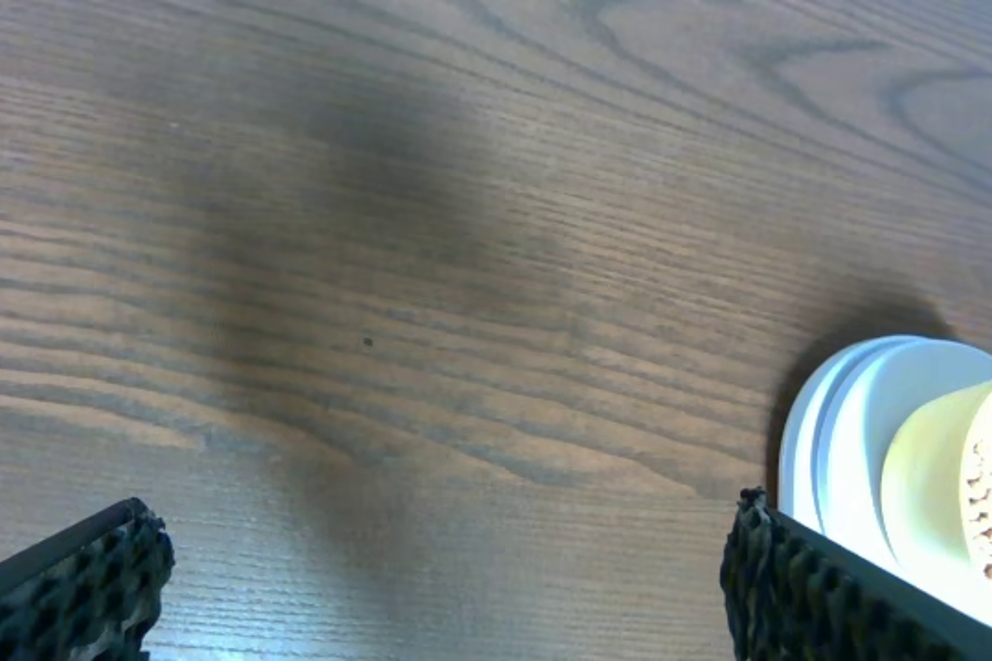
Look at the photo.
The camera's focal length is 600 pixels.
How far ahead of the fingertips is the yellow bowl seen at column 983, row 412, measured along the gripper's pointing direction?
A. 11.9 cm
B. 23.8 cm
C. 95.7 cm
D. 47.7 cm
A. 11.9 cm
For alignment with the yellow bowl seen at column 983, row 412, what lateral step should the arm take?
A. right 20.4 cm
B. left 20.4 cm
A. right 20.4 cm
